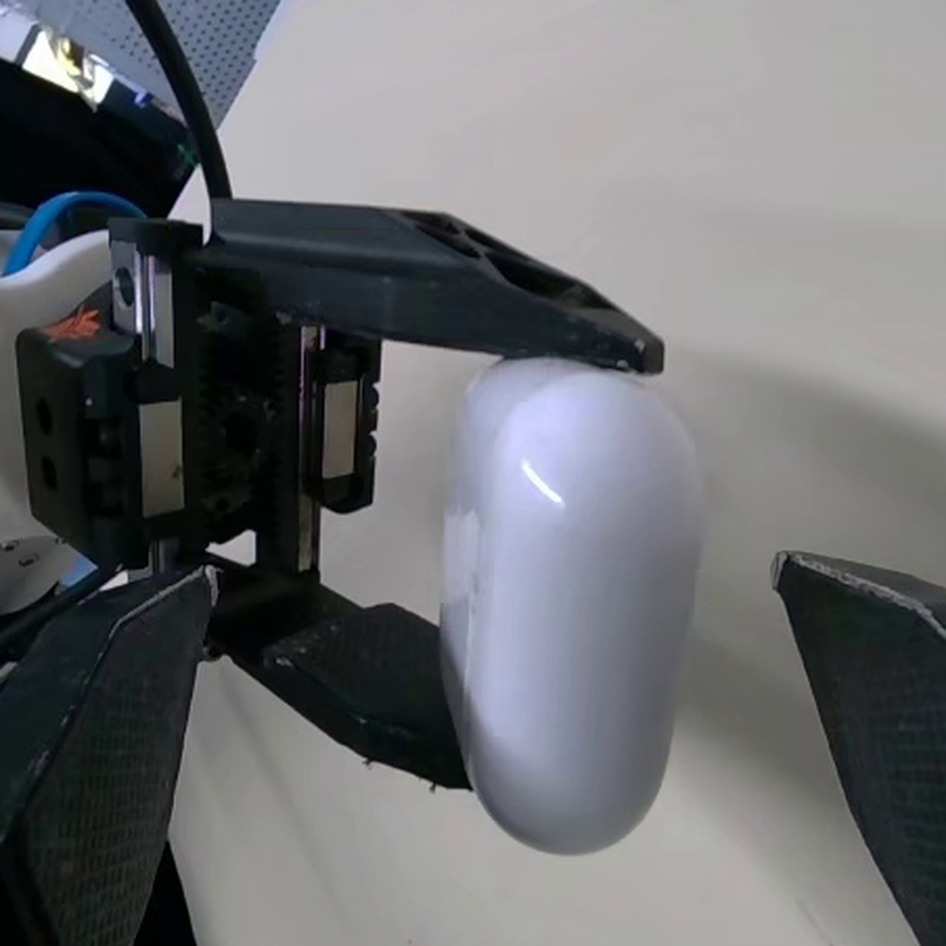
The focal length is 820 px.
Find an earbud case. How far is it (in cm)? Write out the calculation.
Pixel: (574, 607)
Edge pixels: (541, 850), (590, 367)
Size in pixels = sqrt((590 - 541)**2 + (850 - 367)**2) = 485 px
Real size ~ 5.1 cm
Distance from the camera = focal length * real size / size in pixels = 820 * 5.1 / 485 = 8.6 cm
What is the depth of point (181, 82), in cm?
16.0
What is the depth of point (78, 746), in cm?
6.4
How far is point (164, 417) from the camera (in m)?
0.133
